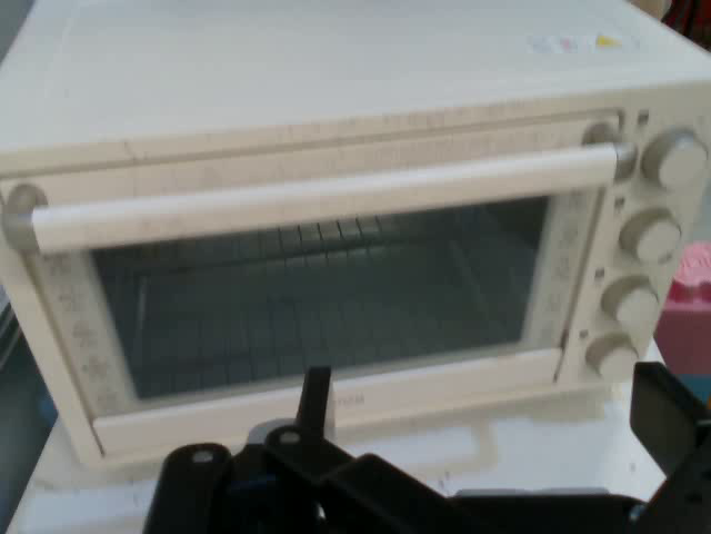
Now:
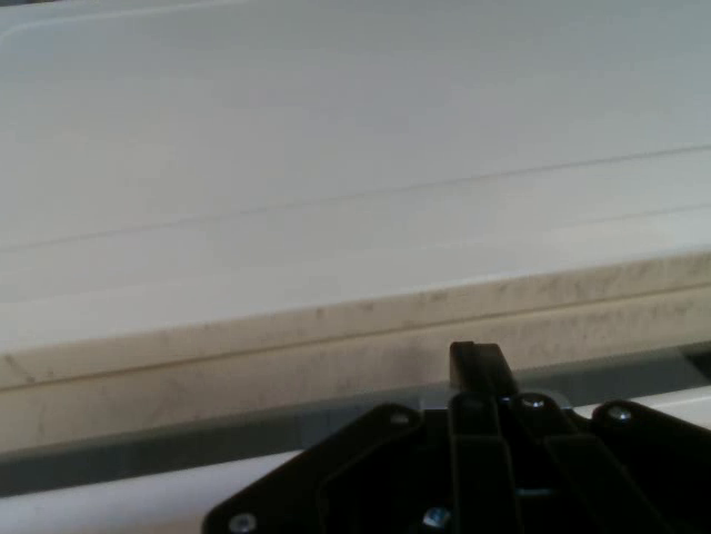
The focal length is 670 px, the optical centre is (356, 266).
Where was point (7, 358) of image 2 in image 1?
[124, 143]
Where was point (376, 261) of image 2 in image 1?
[320, 107]
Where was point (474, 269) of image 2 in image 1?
[372, 109]
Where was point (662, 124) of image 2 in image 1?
[487, 51]
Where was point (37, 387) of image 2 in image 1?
[137, 164]
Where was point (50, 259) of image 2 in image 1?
[138, 106]
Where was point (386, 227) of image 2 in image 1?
[326, 94]
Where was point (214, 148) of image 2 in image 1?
[225, 63]
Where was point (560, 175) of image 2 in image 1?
[425, 73]
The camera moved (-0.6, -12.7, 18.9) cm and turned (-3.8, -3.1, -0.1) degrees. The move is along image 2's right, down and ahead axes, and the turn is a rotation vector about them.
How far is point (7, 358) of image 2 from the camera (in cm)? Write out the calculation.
Same point in image 1: (124, 143)
Lens distortion: small
Corrected for the turn = (124, 143) rotated by (3.8, 3.1, 0.1) degrees = (161, 99)
Disparity in y = 99 - 358 = -259 px
Pixels from centre = 99 - 266 = -167 px
Depth = (focal length * move down - pixels from centre * move ahead) / disparity = (670 * (-12.7) - (-167) * 18.9) / (-259) = (-8509 - (-3156.3)) / (-259) = -5352.7 / (-259) = 20.7 cm
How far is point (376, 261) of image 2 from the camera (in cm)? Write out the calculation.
Same point in image 1: (320, 107)
Lens distortion: small
Corrected for the turn = (320, 107) rotated by (3.8, 3.1, 0.1) degrees = (356, 59)
Disparity in y = 59 - 261 = -202 px
Pixels from centre = 59 - 266 = -207 px
Depth = (focal length * move down - pixels from centre * move ahead) / disparity = (670 * (-12.7) - (-207) * 18.9) / (-202) = (-8509 - (-3912.3)) / (-202) = -4596.7 / (-202) = 22.8 cm
